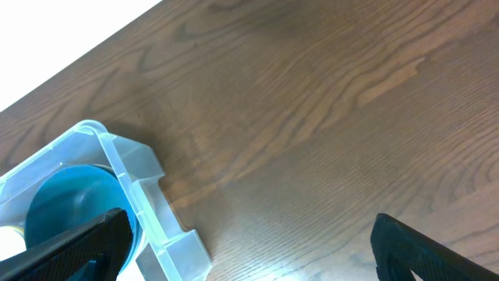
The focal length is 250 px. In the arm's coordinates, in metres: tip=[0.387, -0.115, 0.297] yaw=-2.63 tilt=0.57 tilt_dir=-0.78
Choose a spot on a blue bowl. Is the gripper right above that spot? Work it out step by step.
Blue bowl: at (82, 191)
Going straight down, the gripper lands at: (282, 185)
Gap right in the image: about -0.300 m
Gap up in the image: about -0.011 m
Image right, in the arm's axes = (cos(yaw), sin(yaw)) = (cos(-2.63), sin(-2.63)) = (-0.872, -0.490)
Image up, in the arm's axes = (-sin(yaw), cos(yaw)) = (0.490, -0.872)
Move = gap right * image right + gap up * image up = -0.300 * (-0.872, -0.490) + (-0.011) * (0.490, -0.872) = (0.256, 0.157) m
Target = tip + move = (0.387, -0.115) + (0.256, 0.157) = (0.643, 0.042) m
Distance to move = sqrt(0.256^2 + 0.157^2) = 0.300 m
Lined up (within 0.02 m)? 0.300 >= 0.02, so no
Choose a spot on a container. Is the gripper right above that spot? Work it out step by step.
Container: at (87, 145)
Going straight down, the gripper lands at: (282, 185)
Gap right in the image: about -0.251 m
Gap up in the image: about 0.055 m
Image right, in the arm's axes = (cos(yaw), sin(yaw)) = (cos(-2.63), sin(-2.63)) = (-0.872, -0.490)
Image up, in the arm's axes = (-sin(yaw), cos(yaw)) = (0.490, -0.872)
Move = gap right * image right + gap up * image up = -0.251 * (-0.872, -0.490) + 0.055 * (0.490, -0.872) = (0.246, 0.075) m
Target = tip + move = (0.387, -0.115) + (0.246, 0.075) = (0.633, -0.040) m
Distance to move = sqrt(0.246^2 + 0.075^2) = 0.257 m
Lined up (within 0.02 m)? 0.257 >= 0.02, so no
